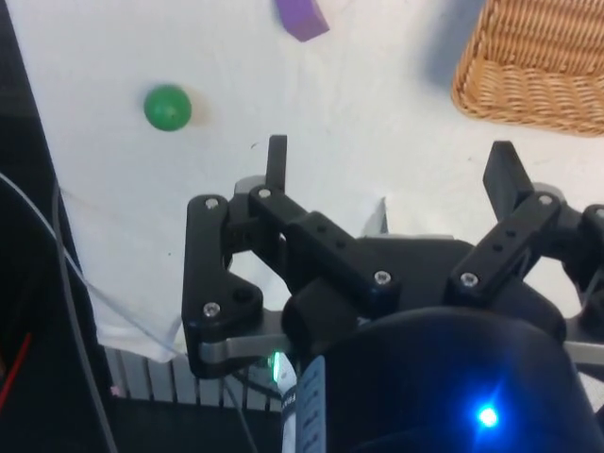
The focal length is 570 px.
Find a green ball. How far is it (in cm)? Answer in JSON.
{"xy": [166, 107], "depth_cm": 53.5}
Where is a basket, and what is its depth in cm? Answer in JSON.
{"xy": [539, 66], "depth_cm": 51.5}
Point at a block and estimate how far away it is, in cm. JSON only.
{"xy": [302, 18], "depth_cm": 47.2}
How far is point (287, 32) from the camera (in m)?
0.516
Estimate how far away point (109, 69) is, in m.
0.555
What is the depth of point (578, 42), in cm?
49.2
